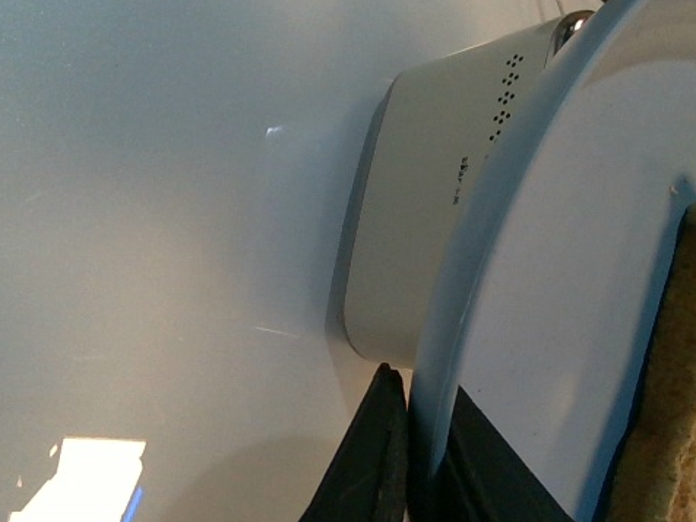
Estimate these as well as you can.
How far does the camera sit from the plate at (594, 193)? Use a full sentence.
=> Along the camera's viewing axis, the plate at (594, 193) is 0.126 m out.
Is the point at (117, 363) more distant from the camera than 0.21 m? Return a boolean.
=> True
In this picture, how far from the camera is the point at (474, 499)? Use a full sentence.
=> The distance between the lens and the point at (474, 499) is 0.069 m.
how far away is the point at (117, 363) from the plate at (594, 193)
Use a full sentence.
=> The vector from the plate at (594, 193) to the point at (117, 363) has a length of 0.322 m.
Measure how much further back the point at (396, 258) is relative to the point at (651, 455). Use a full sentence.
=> Measured from the camera, the point at (396, 258) sits behind the point at (651, 455) by 0.267 m.
